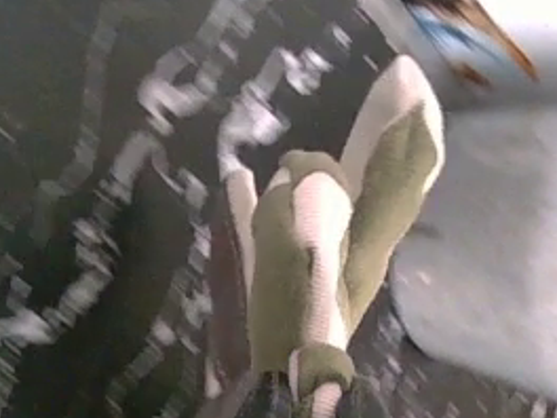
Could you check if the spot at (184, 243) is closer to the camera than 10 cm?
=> No
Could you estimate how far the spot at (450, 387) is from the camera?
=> 46.7 cm
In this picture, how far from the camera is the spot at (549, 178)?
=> 36.0 cm
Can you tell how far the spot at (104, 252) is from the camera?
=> 31.1 cm
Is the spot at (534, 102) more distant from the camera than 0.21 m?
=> Yes
